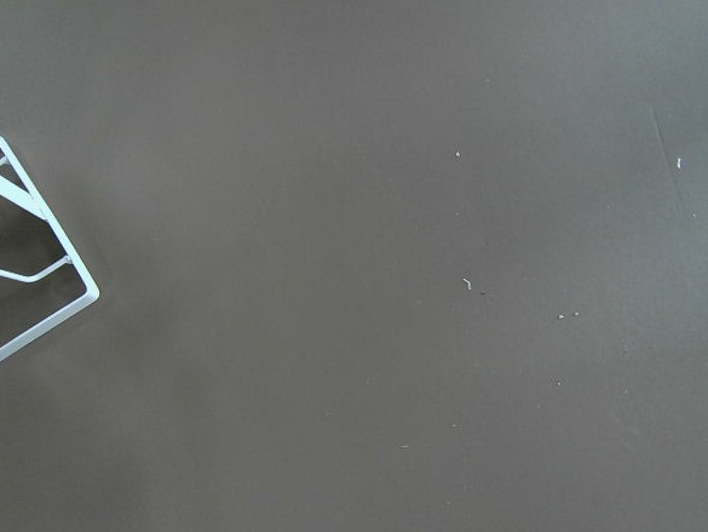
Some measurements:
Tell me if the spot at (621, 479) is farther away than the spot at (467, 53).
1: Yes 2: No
2
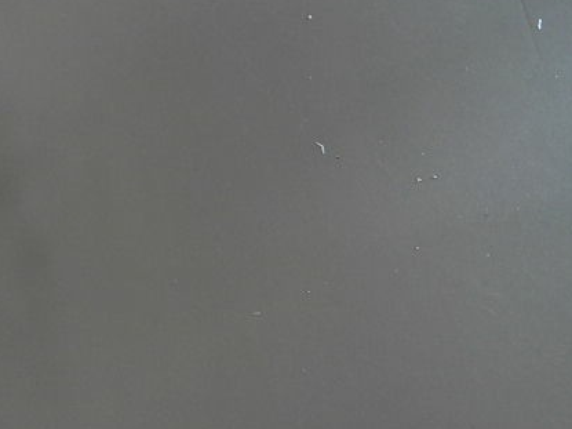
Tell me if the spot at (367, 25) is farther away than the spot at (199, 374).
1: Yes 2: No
1
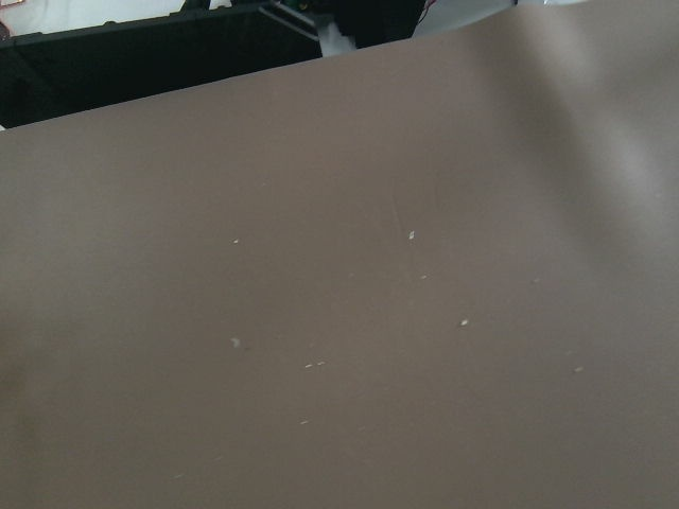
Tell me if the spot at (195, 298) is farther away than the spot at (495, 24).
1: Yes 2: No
2
